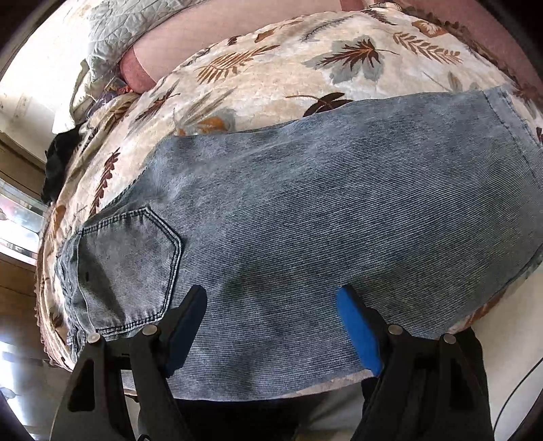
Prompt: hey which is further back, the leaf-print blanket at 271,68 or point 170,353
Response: the leaf-print blanket at 271,68

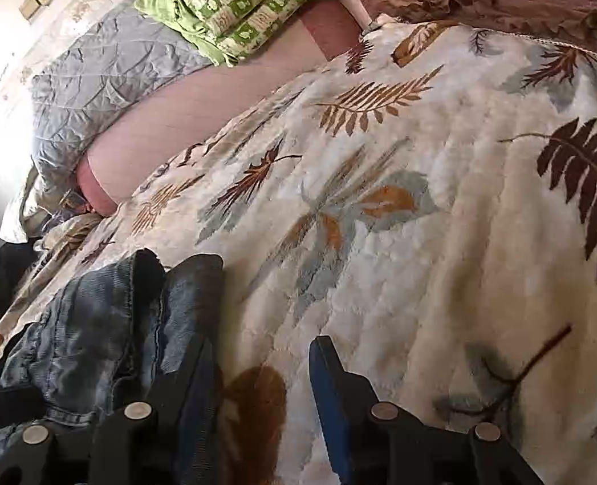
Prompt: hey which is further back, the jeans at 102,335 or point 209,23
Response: point 209,23

